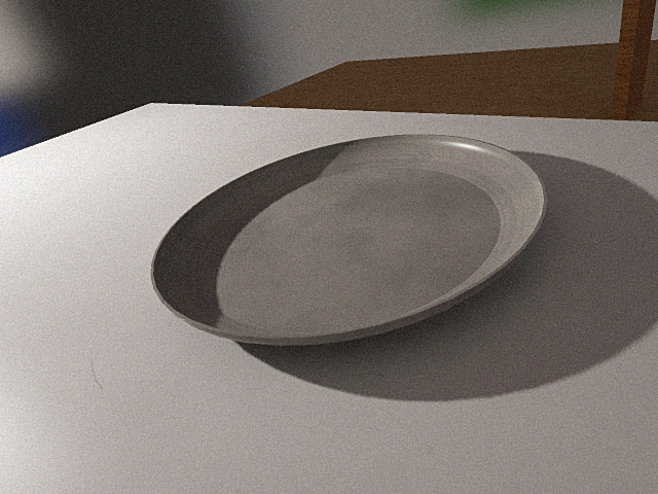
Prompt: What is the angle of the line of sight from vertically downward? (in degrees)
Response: about 60°

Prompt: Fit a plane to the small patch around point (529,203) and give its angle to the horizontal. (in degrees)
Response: about 41°

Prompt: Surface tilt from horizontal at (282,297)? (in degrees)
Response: about 0°

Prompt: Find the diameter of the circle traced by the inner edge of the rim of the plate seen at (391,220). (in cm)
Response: about 22.0 cm

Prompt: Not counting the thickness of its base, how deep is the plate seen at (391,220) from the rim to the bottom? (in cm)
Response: about 1.8 cm

